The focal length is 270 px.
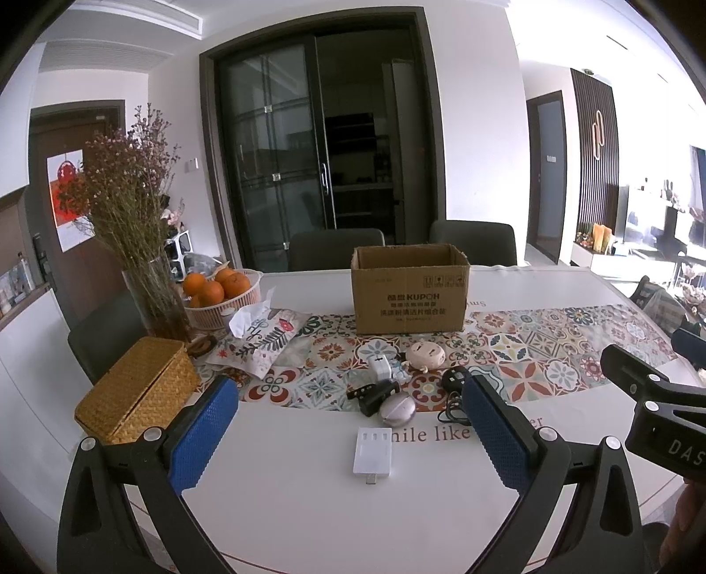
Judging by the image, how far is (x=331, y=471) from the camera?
1.030 ft

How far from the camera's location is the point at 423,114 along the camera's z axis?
4.774 ft

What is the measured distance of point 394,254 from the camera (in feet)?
2.076

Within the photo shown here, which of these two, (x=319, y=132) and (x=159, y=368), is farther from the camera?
(x=319, y=132)

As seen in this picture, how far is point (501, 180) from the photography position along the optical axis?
140.1cm

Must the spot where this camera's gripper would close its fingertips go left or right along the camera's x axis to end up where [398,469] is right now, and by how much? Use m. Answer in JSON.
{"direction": "right", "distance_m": 0.064}

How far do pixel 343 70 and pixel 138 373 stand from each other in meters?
2.088

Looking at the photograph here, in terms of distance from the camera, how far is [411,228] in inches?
73.39

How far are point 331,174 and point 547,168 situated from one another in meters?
3.247

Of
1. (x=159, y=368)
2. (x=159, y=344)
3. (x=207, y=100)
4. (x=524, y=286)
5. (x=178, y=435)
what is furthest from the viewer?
(x=207, y=100)

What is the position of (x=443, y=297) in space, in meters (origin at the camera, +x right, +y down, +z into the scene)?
(0.186, -0.006, 0.517)

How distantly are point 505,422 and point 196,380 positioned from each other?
0.551 metres

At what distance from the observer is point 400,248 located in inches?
24.62

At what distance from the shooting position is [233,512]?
251 millimetres

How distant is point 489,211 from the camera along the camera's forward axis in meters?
1.516

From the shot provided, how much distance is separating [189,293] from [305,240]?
0.476m

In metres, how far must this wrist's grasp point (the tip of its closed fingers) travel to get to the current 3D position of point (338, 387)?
0.346

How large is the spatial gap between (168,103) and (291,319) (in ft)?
6.975

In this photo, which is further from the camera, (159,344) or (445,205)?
(445,205)

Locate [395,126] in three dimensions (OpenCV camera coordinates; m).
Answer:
(0.305, -1.176, 1.548)

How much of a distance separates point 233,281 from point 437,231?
0.790 meters

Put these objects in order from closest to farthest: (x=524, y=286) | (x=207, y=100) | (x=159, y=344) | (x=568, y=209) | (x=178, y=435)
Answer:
(x=178, y=435)
(x=159, y=344)
(x=524, y=286)
(x=207, y=100)
(x=568, y=209)

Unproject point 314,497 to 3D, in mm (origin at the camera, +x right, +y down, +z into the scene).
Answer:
(-45, 252, 278)

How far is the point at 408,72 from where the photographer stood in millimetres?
1323

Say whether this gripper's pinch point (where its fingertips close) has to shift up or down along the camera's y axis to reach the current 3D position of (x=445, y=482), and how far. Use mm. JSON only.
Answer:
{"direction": "down", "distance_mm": 200}

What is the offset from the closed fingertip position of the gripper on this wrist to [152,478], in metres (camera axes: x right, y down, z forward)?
(-0.051, 0.012, -0.086)

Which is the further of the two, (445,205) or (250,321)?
(445,205)
